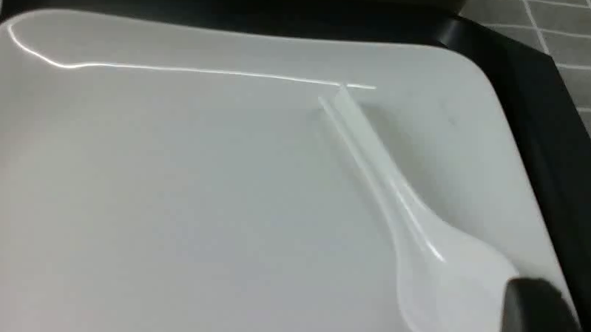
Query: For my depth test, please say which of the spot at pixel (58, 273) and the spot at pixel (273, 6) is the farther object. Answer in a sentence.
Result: The spot at pixel (273, 6) is farther.
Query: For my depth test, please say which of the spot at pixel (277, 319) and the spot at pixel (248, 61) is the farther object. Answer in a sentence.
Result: The spot at pixel (248, 61) is farther.
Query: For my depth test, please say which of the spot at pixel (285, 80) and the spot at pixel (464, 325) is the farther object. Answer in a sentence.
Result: The spot at pixel (285, 80) is farther.
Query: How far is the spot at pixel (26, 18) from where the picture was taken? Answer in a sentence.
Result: The depth is 31.4 cm.
